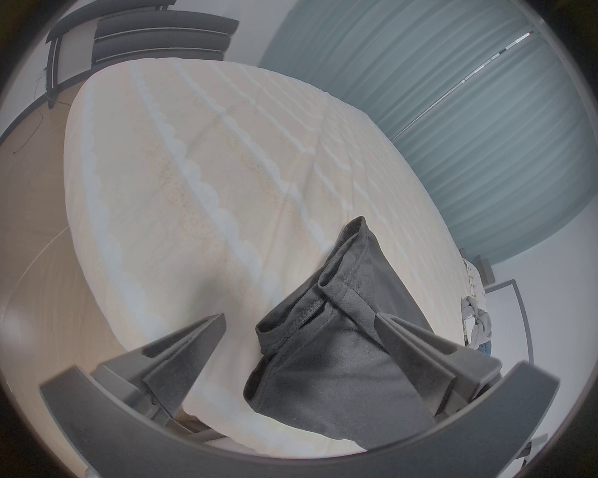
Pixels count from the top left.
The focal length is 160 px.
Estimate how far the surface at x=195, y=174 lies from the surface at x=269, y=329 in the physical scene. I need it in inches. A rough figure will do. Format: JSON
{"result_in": 5}

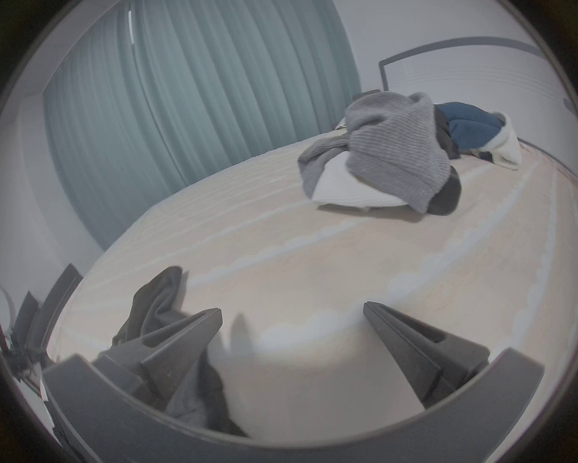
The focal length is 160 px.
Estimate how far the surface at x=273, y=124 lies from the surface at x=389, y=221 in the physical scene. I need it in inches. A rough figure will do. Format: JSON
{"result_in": 50}

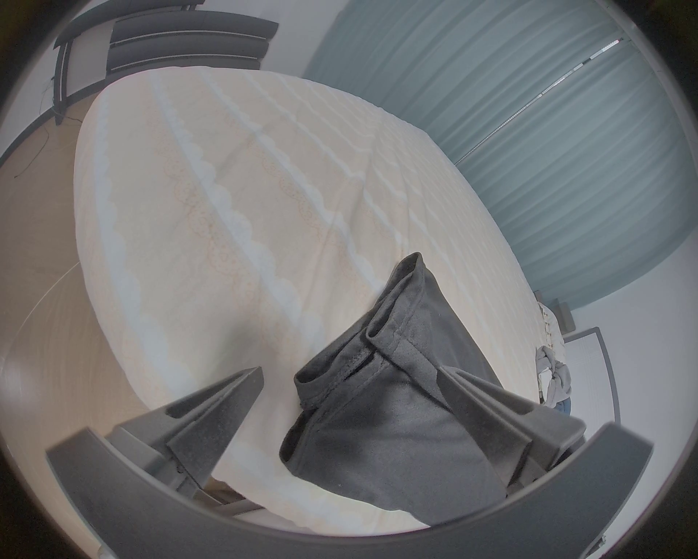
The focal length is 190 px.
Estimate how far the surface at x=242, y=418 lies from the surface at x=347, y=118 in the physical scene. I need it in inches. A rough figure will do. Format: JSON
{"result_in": 18}

